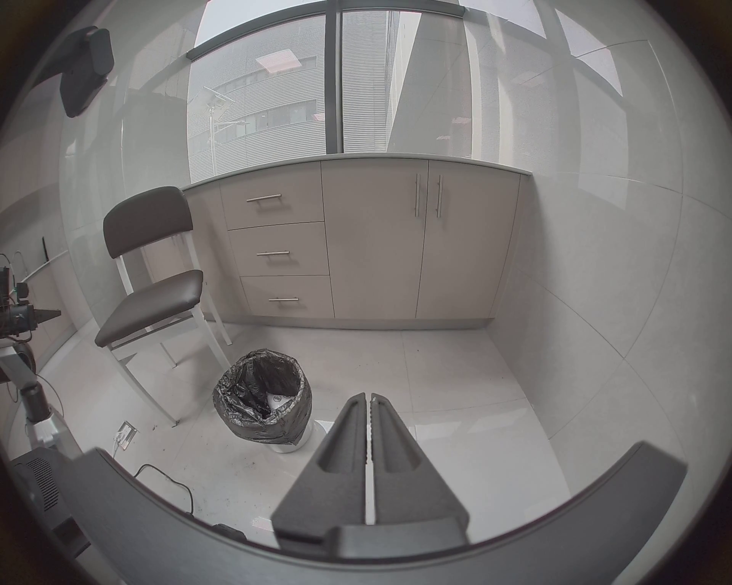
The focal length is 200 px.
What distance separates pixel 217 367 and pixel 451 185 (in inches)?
49.25

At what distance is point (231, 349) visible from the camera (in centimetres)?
87.0

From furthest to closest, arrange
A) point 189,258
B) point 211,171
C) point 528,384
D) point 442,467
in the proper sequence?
point 211,171, point 189,258, point 528,384, point 442,467

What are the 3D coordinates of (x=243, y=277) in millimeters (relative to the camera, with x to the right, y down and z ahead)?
(-578, -77, 842)

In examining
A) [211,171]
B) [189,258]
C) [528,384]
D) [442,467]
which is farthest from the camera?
[211,171]

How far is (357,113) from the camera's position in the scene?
0.832 m

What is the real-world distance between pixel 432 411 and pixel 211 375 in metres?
0.945

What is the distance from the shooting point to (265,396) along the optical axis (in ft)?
1.704

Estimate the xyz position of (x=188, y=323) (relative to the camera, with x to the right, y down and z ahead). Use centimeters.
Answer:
(-51.4, 8.8, 44.5)

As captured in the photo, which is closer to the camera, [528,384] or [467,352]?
[528,384]

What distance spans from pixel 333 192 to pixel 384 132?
611mm

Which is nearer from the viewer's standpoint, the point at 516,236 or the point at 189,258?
the point at 516,236

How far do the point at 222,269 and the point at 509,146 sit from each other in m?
1.453

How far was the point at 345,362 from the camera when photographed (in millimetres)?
834

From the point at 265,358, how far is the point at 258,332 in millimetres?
572

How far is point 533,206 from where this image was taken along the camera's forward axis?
0.558 metres

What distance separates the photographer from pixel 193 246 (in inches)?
25.62

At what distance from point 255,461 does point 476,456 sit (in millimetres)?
682

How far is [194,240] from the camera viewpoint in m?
0.754

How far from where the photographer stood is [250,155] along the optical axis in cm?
98.3

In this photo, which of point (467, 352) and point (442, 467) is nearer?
point (442, 467)

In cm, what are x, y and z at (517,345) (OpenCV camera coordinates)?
(65.1, 22.2, 69.3)

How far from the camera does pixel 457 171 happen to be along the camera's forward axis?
22.99 inches
